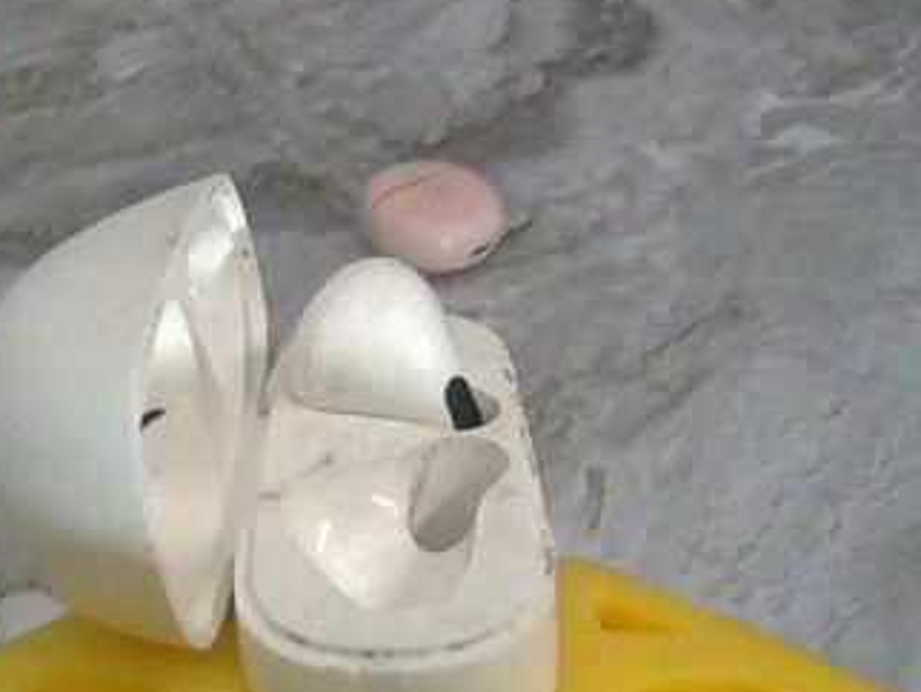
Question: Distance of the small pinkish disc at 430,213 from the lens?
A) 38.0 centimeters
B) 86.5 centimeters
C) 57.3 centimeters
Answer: A

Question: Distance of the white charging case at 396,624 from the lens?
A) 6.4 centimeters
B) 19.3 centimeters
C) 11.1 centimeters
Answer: A

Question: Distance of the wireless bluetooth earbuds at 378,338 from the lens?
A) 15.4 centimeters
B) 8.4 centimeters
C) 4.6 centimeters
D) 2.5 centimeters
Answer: B

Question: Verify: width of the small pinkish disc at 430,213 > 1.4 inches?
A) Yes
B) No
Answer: A

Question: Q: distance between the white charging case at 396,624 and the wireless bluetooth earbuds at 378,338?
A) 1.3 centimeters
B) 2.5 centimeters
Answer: B

